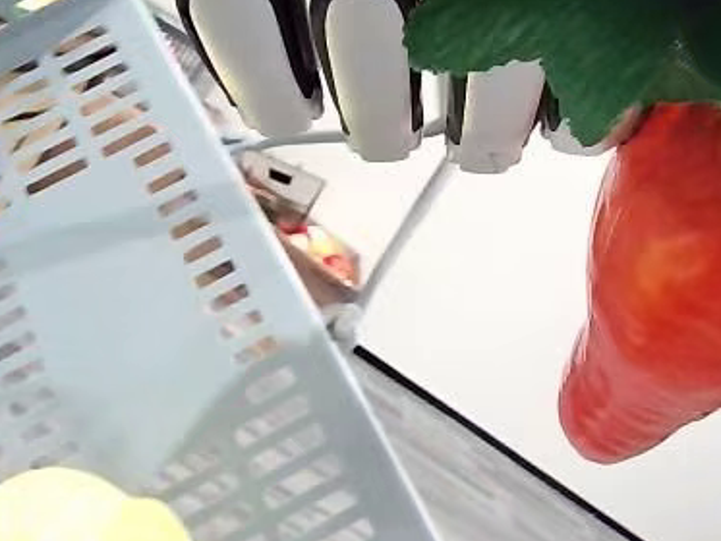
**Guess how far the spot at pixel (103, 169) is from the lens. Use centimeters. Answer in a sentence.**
The camera sees the spot at pixel (103, 169) at a depth of 28.0 cm.

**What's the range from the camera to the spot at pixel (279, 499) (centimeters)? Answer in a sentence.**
The estimated depth of the spot at pixel (279, 499) from the camera is 24.9 cm.

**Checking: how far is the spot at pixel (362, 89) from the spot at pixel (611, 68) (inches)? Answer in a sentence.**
distance from the spot at pixel (362, 89) to the spot at pixel (611, 68) is roughly 1.7 in

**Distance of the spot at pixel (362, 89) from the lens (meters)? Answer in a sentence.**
The distance between the lens and the spot at pixel (362, 89) is 0.102 m.

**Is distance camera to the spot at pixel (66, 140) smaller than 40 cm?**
Yes

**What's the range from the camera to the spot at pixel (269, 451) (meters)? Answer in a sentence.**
Relative to the camera, the spot at pixel (269, 451) sits at a depth of 0.252 m.

